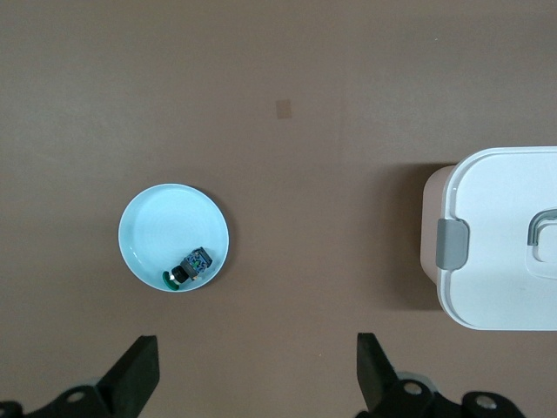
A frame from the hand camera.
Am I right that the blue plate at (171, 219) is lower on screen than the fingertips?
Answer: no
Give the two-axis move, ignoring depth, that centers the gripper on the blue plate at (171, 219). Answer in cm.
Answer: 17.8 centimetres left; 1.4 centimetres up
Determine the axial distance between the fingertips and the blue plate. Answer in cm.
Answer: 41.3 centimetres
